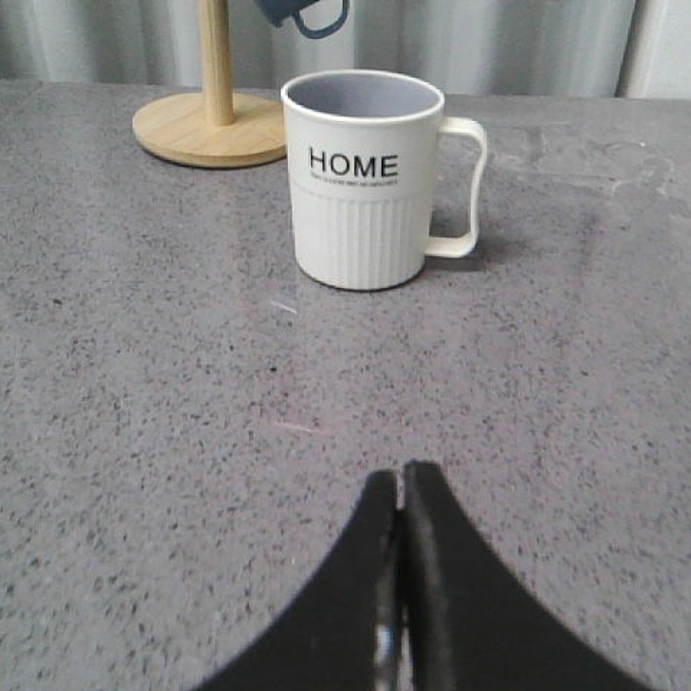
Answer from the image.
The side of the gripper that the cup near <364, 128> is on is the left.
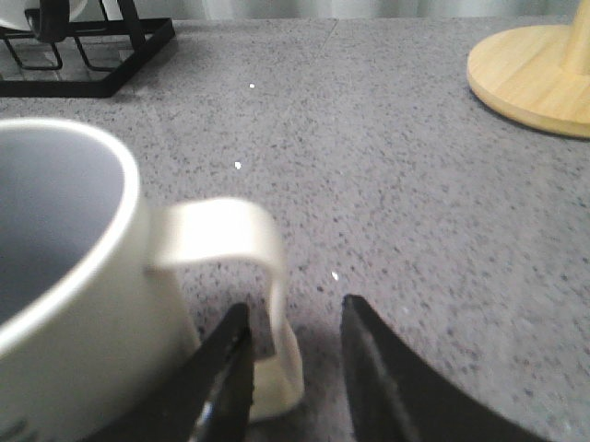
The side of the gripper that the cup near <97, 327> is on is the left.
